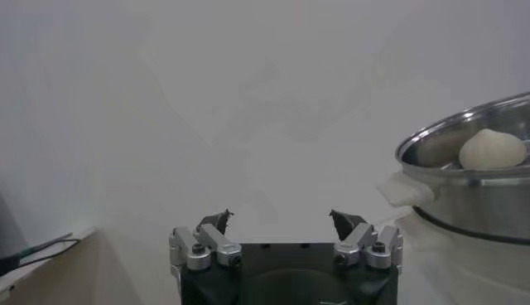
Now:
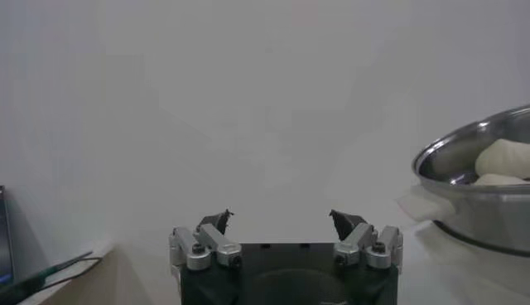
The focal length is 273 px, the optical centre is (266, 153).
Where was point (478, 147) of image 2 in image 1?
[462, 137]
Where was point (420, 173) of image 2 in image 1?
[402, 160]
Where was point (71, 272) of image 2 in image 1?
[49, 252]
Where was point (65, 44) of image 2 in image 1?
[46, 17]
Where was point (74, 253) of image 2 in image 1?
[54, 235]
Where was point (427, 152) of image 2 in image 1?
[412, 140]
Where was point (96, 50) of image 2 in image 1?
[80, 25]
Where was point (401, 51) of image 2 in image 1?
[392, 41]
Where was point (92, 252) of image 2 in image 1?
[71, 234]
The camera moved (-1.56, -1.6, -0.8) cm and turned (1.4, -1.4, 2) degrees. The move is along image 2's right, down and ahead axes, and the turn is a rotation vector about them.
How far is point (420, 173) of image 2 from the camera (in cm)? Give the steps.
In image 1: (402, 160)
Lens distortion: small
Without the rotation = (402, 160) rotated by (-1.4, 1.4, -2) degrees = (411, 162)
Parallax in y = 162 − 173 = -11 px
Pixels from centre = 162 − 153 = 9 px
Depth = (focal length × move down − pixels from centre × move ahead) ÷ parallax = (273 × (-1.6) − 9 × (-0.8)) ÷ (-11) = (-436.8 − (-7.2)) ÷ (-11) = -429.6 ÷ (-11) = 39.1 cm
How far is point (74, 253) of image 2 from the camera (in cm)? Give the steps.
In image 1: (54, 235)
Lens distortion: small
Without the rotation = (54, 235) rotated by (-1.4, 1.4, -2) degrees = (66, 248)
Parallax in x = 66 − 74 = -8 px, too small to triangulate
Depth ≈ 69.6 cm
